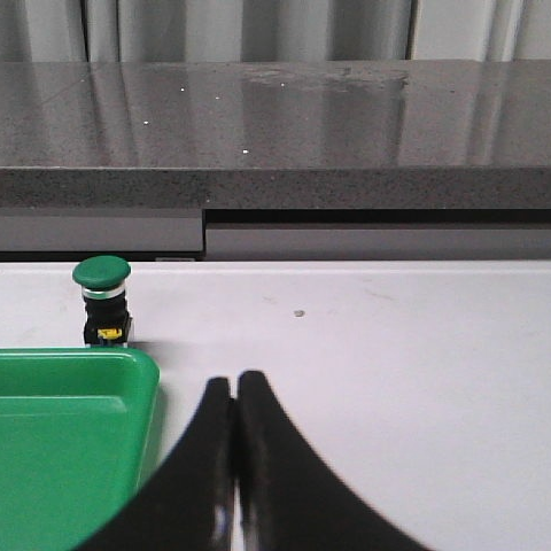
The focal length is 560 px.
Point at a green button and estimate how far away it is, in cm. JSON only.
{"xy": [100, 272], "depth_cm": 38.1}
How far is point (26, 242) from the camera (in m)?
0.560
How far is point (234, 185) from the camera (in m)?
0.511
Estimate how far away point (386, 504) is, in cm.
30.8
